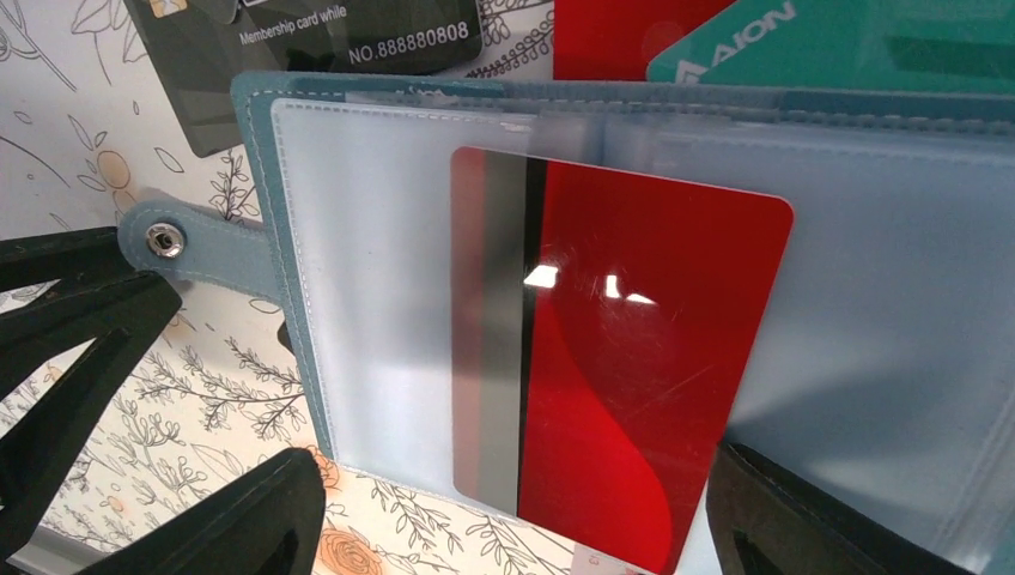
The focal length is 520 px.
> The teal card at pixel (861, 44): which way does the red credit card at pixel (614, 268) have to move to get there, right or left?
right
> in this photo, which way does the black VIP card at pixel (213, 38) have to slide to end up at the red credit card at pixel (614, 268): right or left?
right
> Is the red credit card at pixel (614, 268) too wide for the fingers, given they open to 32 millimetres?
yes
> The teal card at pixel (861, 44) remains still. In the picture, must the red credit card at pixel (614, 268) travel down or up to get to it?
up
> Toward the black VIP card at pixel (213, 38) in the image: is the red credit card at pixel (614, 268) moved up or down?
up
> Seen from the camera, does the teal card at pixel (861, 44) have to move closer or farther to get over to the black VIP card at pixel (213, 38)?
farther
